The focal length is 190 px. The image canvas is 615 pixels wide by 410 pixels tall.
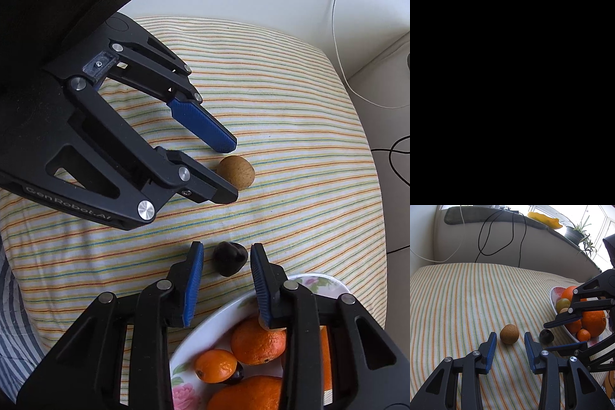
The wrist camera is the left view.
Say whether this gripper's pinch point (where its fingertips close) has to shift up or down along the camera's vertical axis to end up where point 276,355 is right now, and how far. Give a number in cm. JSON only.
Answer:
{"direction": "down", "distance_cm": 6.7}

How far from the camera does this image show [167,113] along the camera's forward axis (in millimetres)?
141

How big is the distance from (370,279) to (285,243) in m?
0.150

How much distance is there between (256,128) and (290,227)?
9.0cm

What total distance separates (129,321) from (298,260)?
13.6 cm

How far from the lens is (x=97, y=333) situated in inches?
1.91

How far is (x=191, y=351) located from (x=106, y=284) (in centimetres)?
7.1

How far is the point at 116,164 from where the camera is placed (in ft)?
0.233

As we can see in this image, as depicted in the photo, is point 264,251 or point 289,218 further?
point 289,218

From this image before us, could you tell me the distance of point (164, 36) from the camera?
0.153 meters

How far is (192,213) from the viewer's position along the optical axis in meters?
0.134

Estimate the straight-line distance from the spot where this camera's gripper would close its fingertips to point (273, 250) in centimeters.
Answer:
4.2

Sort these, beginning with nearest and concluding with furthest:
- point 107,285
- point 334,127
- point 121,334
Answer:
point 121,334 < point 107,285 < point 334,127

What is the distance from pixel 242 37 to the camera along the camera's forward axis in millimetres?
175

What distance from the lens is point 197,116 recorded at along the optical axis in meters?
0.113

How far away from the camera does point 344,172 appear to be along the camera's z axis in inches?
6.70

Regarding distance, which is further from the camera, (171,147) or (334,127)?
(334,127)

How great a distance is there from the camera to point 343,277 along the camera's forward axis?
0.501ft

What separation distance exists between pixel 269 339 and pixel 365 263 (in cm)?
16.4

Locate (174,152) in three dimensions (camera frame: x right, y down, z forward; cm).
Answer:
(-1.5, -2.5, 8.8)

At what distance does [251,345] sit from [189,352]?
3.9 cm

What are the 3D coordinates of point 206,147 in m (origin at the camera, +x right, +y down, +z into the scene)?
(0.001, -0.043, 0.145)

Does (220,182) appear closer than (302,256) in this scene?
Yes

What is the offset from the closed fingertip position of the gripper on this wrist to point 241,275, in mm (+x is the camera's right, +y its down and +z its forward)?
(13, 19, 6)

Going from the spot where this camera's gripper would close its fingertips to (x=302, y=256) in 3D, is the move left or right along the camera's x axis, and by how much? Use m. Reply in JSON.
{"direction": "right", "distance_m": 0.069}

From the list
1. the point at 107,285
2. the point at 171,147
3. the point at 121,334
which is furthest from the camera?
the point at 171,147

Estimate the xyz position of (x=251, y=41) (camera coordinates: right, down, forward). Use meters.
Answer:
(0.053, -0.209, 0.177)
